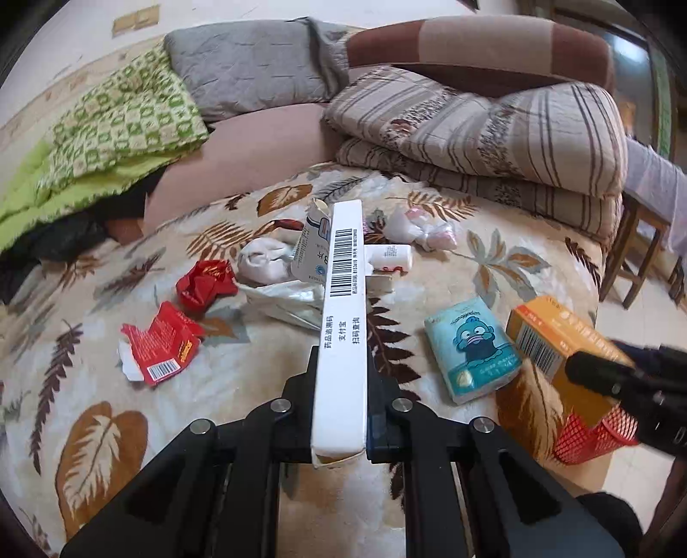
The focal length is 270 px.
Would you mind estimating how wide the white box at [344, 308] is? approximately 1.5 cm
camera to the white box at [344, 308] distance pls approximately 8.8 cm
